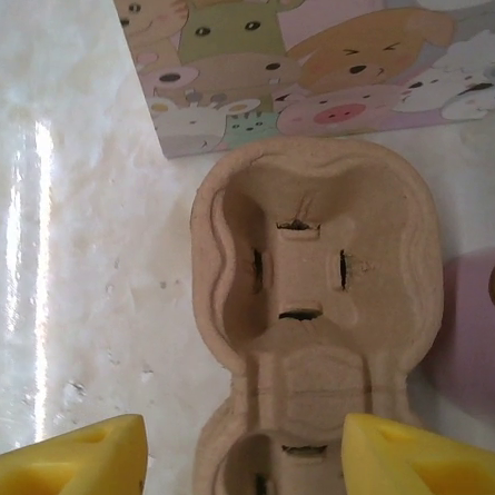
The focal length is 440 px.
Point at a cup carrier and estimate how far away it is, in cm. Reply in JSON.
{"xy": [315, 278], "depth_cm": 21.9}
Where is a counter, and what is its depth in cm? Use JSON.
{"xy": [20, 223], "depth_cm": 25.7}
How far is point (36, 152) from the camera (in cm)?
26.3
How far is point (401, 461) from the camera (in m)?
0.069
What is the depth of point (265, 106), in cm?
21.9
